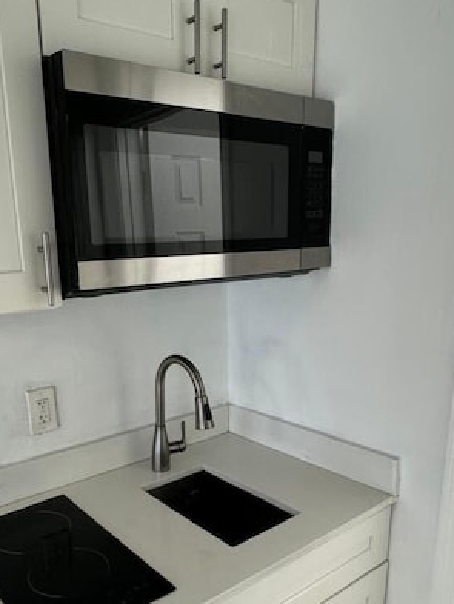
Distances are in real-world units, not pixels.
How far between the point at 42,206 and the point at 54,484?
0.77 m

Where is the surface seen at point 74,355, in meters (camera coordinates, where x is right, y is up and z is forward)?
(-0.42, -0.15, 1.40)

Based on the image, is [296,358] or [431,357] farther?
[296,358]

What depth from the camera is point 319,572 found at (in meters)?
1.22

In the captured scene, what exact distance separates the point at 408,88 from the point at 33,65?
33.1 inches

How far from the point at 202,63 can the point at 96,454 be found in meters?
1.02

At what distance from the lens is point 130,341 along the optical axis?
1.53m

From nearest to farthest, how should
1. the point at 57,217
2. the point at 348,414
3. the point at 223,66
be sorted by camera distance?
the point at 57,217
the point at 223,66
the point at 348,414

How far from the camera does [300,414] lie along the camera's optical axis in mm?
1642

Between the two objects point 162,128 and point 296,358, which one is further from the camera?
point 296,358

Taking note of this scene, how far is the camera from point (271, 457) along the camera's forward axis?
164 cm

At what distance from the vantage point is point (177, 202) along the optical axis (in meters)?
1.14

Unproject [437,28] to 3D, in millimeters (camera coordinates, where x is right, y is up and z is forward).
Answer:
(442, 574, 1299)

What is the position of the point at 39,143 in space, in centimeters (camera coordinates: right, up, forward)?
(-36, 29, 102)

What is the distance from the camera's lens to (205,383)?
1.78 metres

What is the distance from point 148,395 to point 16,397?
43 centimetres

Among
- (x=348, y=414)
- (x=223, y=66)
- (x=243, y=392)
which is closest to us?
(x=223, y=66)

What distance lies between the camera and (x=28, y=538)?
1131 millimetres

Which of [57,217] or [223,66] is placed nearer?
[57,217]

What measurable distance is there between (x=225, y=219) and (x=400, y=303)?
50cm

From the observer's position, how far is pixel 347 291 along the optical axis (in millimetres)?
1500

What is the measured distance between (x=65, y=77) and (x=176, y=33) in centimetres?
33

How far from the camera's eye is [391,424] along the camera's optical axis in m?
1.41
